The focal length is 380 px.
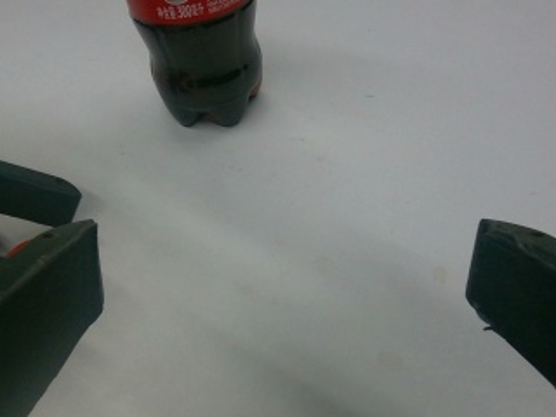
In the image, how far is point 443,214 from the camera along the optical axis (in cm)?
18.3

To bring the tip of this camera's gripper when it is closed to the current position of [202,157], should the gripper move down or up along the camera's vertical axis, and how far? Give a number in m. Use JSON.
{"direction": "up", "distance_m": 0.035}

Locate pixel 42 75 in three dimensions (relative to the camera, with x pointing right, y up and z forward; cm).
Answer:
(-17.6, 10.0, 26.8)

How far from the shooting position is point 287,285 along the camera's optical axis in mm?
164

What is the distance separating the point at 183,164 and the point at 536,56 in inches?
9.08

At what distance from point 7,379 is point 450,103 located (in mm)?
240

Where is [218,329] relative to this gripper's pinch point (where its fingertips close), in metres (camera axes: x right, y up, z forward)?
(-0.024, -0.043, 0.041)

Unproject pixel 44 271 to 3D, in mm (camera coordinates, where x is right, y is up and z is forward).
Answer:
(-43, -12, 65)

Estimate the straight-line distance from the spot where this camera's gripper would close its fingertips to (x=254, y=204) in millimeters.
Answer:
79

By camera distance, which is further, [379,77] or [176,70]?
[379,77]

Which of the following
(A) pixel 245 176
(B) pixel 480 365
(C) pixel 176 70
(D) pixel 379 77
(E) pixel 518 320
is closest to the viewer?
(E) pixel 518 320

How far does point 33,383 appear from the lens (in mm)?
61

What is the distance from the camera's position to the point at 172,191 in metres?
0.197

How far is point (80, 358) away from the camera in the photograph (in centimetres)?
14.8

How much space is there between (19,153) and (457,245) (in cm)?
24.8

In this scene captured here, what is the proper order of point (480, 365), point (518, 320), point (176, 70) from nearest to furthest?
point (518, 320), point (480, 365), point (176, 70)

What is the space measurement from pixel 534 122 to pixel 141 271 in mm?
221

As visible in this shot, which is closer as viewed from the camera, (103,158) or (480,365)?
(480,365)

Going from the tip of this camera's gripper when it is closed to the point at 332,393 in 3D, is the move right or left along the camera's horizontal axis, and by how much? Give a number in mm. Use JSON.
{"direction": "right", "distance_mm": 20}

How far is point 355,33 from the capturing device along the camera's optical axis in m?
0.277

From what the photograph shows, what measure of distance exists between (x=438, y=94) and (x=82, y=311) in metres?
0.227

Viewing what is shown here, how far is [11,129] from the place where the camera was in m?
0.234

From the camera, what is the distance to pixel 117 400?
138 millimetres

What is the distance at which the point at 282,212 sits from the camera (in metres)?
0.186

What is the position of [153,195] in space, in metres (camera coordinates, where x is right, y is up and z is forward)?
(-0.066, 0.007, 0.196)

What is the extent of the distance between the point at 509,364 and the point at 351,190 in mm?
95

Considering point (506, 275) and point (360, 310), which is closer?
point (506, 275)
